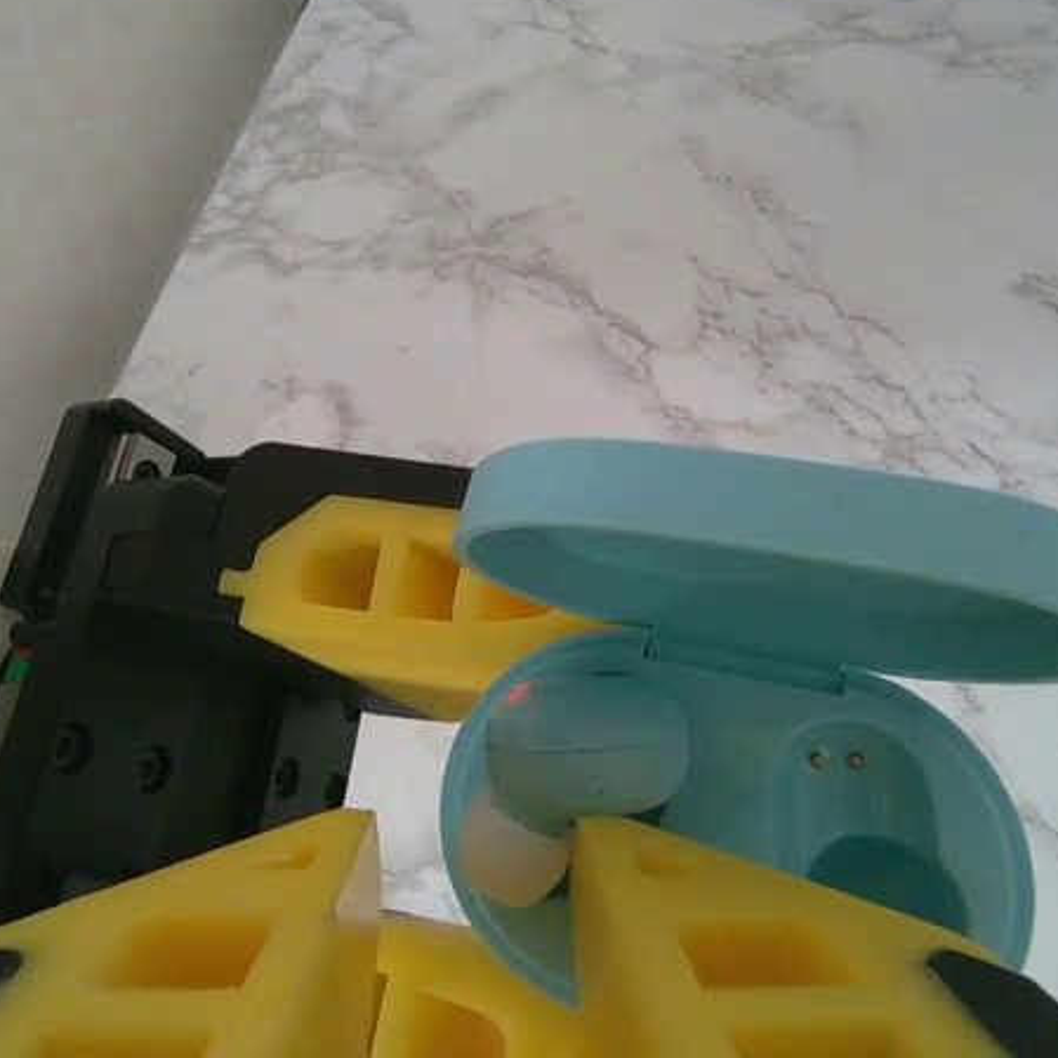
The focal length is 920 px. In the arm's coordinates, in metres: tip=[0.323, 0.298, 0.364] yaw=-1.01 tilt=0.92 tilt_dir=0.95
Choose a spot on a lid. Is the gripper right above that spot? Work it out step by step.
Lid: at (745, 552)
Spot straight below the gripper: (497, 842)
Offset right in the image ≈ 0.033 m
Offset up in the image ≈ 0.021 m
Image right, in the arm's axes = (cos(yaw), sin(yaw)) = (cos(-1.01), sin(-1.01)) = (0.532, -0.847)
Image up, in the arm's axes = (-sin(yaw), cos(yaw)) = (0.847, 0.532)
Move = offset right × image right + offset up × image up = 0.033 × (0.532, -0.847) + 0.021 × (0.847, 0.532) = (0.035, -0.017) m
Target = tip + move = (0.323, 0.298) + (0.035, -0.017) = (0.358, 0.281) m
Distance to move = √(0.035² + (-0.017)²) = 0.039 m
Lined up (within 0.02 m)? 0.039 ≥ 0.02, so no
